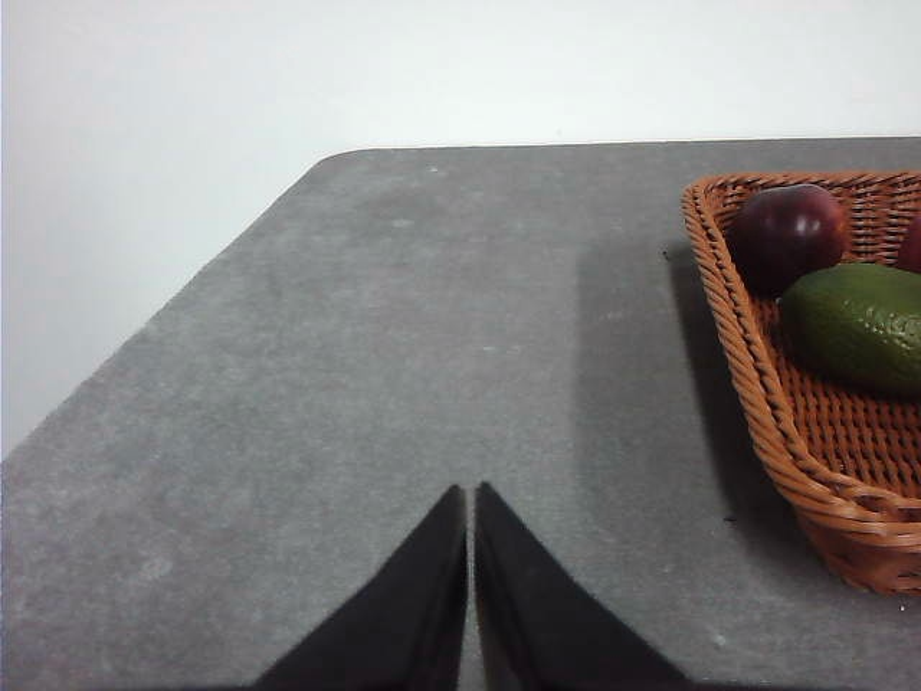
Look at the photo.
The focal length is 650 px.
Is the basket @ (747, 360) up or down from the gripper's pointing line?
down
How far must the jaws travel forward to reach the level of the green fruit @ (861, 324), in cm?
approx. 16.3 cm
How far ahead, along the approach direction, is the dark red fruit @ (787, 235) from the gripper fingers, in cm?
approx. 24.7 cm
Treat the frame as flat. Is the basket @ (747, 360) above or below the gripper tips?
above
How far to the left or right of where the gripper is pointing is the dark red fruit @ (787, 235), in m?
right by 0.169 m
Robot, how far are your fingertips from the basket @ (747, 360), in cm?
approx. 16.4 cm
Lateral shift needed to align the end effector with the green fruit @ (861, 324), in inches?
right by 6.6 in
